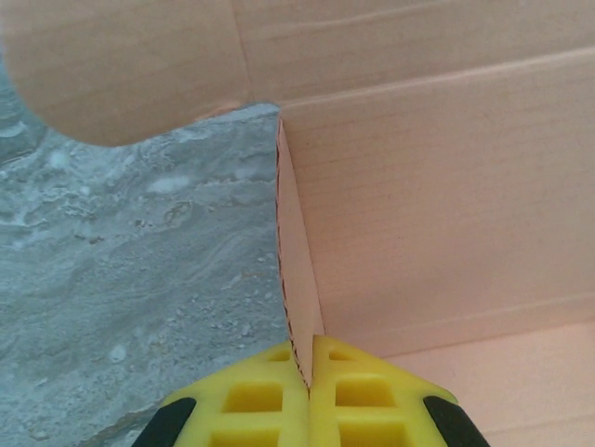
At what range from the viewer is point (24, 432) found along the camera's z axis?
0.705 ft

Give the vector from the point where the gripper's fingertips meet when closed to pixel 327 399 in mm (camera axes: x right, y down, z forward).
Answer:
(3, -5, -30)

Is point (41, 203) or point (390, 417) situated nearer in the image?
point (390, 417)

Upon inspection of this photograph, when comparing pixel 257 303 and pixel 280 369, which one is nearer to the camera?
pixel 280 369

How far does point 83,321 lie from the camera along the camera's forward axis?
0.23 meters

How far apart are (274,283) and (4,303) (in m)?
0.20

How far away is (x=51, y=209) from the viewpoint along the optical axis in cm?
27.4

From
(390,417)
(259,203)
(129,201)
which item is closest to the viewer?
(390,417)

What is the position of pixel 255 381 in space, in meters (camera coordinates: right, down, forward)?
(-0.009, 0.031, 0.071)

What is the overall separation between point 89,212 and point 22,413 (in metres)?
0.13

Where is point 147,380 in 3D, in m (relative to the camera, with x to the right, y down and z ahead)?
(-0.090, 0.091, 0.210)

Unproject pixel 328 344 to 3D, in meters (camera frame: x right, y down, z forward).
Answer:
(0.006, 0.028, 0.085)

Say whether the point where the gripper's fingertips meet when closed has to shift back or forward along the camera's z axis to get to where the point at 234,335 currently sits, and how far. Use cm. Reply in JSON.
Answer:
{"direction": "forward", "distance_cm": 11.5}

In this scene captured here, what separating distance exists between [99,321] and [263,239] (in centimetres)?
11.8

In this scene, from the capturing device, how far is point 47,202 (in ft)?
0.91

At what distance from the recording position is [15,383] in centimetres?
22.8

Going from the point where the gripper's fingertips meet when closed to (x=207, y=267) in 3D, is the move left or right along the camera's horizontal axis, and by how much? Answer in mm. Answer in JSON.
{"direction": "left", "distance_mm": 60}

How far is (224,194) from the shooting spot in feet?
0.80

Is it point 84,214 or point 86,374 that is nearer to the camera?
point 86,374

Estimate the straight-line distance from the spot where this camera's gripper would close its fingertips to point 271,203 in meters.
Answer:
0.15

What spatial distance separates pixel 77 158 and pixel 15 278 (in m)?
0.10

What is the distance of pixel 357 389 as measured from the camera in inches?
2.80

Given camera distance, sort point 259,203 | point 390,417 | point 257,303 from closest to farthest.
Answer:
point 390,417 → point 257,303 → point 259,203

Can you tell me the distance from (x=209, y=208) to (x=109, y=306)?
90mm

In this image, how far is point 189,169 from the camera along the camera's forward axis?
25.9 cm

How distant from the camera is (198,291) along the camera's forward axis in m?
0.22

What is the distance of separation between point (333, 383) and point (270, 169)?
0.623ft
